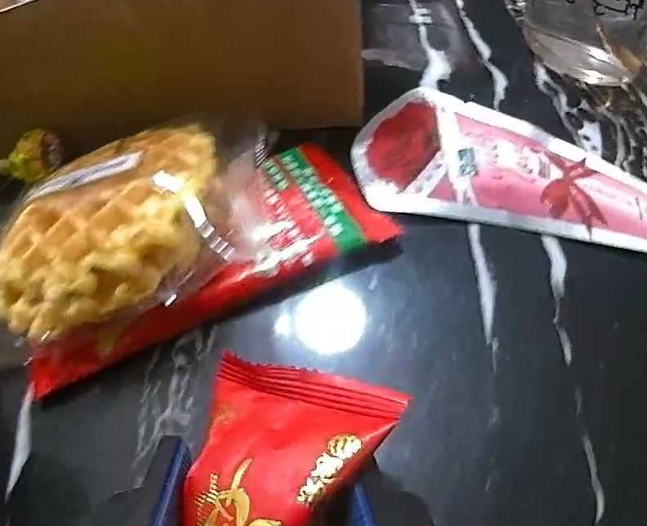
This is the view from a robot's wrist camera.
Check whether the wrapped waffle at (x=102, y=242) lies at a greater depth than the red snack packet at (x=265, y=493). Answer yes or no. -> Yes
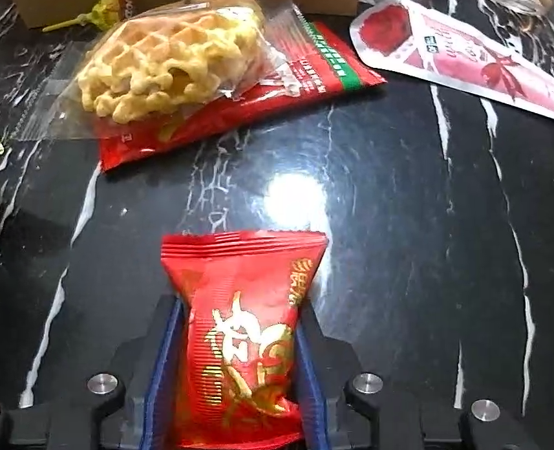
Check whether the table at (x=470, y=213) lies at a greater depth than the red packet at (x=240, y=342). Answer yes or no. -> Yes
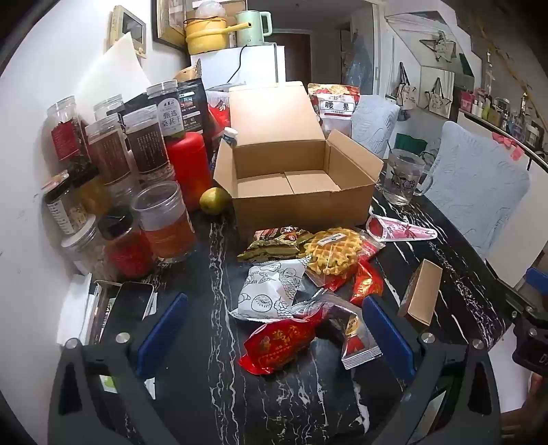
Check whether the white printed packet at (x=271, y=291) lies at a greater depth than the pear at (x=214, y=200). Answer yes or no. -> No
